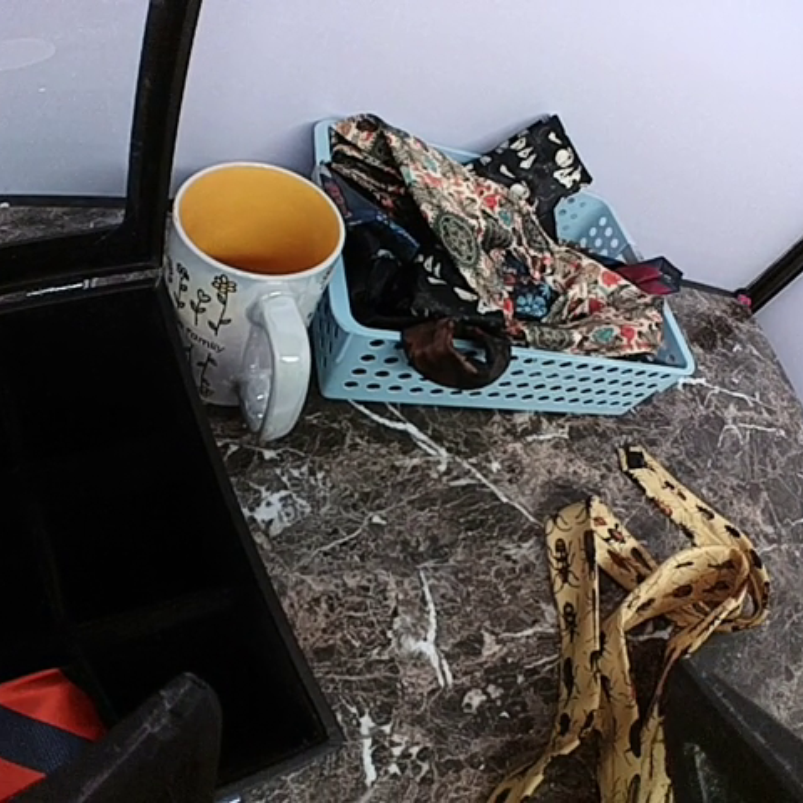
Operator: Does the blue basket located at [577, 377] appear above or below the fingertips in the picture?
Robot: above
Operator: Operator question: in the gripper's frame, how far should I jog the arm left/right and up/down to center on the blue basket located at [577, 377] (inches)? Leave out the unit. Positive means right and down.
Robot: [4.0, 2.2]
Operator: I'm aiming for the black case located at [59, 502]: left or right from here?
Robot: left
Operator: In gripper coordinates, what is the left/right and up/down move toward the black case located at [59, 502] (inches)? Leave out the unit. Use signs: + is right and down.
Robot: [-6.7, 1.7]
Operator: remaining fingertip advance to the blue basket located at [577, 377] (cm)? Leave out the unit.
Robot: 30.7
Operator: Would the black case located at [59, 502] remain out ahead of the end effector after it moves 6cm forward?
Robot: yes
